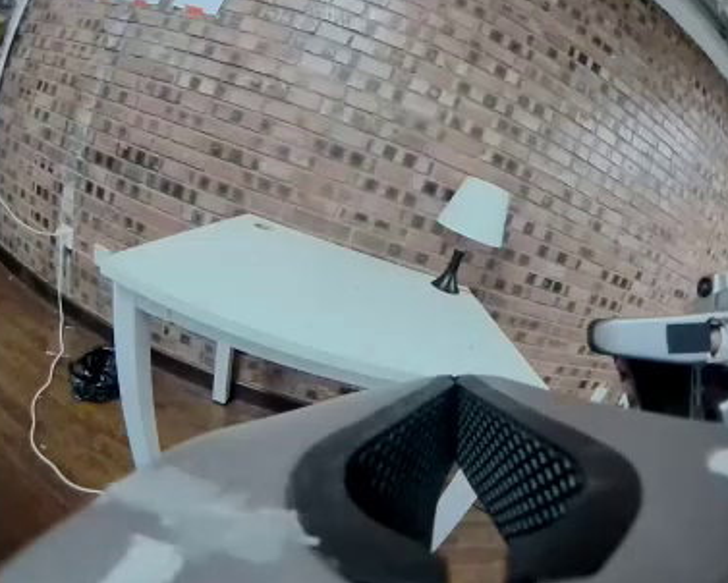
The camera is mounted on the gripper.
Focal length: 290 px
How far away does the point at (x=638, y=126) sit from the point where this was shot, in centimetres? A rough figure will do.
73 centimetres
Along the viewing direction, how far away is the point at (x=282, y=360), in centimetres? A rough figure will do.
48 centimetres
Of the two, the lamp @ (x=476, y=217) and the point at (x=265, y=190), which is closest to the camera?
the lamp @ (x=476, y=217)
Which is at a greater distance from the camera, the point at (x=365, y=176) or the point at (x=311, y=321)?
the point at (x=365, y=176)
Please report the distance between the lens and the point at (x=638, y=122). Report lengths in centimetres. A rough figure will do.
73 centimetres
